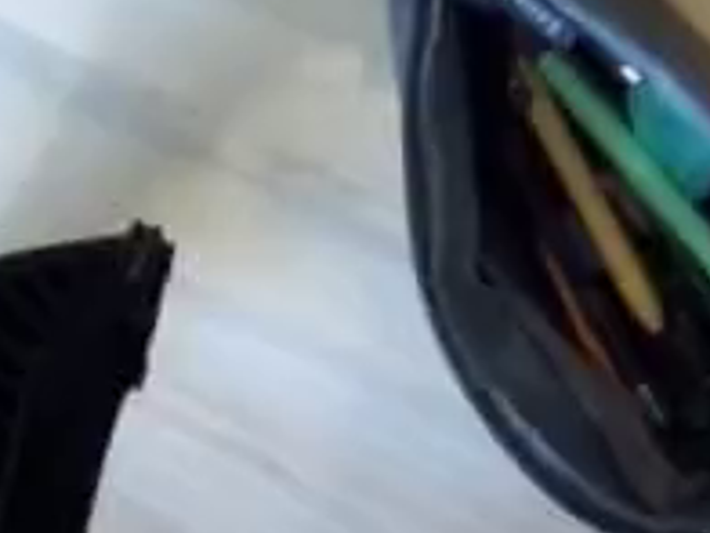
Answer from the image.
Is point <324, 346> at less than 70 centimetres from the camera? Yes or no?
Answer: Yes
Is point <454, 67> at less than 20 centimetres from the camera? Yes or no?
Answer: No
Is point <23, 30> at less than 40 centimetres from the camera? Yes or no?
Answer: No
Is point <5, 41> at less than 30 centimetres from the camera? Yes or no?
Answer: No
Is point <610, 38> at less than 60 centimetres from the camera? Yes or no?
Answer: Yes
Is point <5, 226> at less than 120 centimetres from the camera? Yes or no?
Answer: Yes
